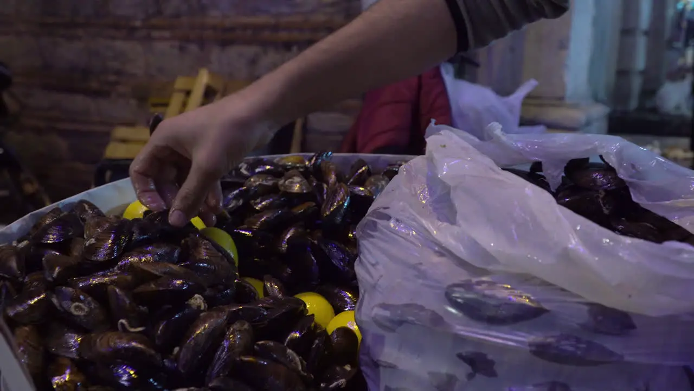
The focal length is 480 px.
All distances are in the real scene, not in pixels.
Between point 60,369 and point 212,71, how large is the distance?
274 centimetres

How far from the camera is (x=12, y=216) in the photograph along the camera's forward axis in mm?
3457

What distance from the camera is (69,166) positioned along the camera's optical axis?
152 inches

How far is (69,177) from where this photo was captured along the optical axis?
3891 mm

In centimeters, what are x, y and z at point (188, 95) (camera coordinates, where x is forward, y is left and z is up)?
(288, 94, 60)

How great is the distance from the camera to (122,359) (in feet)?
2.05

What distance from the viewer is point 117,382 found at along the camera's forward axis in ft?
2.05

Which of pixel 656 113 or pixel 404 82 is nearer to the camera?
pixel 404 82

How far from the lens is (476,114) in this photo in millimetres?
2143

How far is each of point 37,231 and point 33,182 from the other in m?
2.46

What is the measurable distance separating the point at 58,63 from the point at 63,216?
3248 millimetres

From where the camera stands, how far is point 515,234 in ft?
1.86

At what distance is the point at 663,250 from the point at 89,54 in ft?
12.5

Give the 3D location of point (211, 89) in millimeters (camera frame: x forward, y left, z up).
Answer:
(2824, 792, 615)

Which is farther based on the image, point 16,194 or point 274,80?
point 16,194

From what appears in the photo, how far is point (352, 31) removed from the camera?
1001mm

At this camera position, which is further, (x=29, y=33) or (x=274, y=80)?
(x=29, y=33)

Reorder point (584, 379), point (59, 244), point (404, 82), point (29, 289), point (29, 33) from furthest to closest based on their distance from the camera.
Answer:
point (29, 33), point (404, 82), point (59, 244), point (29, 289), point (584, 379)

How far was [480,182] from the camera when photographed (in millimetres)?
640

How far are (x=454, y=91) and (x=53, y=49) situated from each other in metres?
3.05

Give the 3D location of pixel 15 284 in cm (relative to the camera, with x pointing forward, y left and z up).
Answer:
(80, 54, -15)

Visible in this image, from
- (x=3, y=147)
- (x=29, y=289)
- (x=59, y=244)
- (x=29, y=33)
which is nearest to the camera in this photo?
(x=29, y=289)

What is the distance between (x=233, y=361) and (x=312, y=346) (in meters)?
0.14
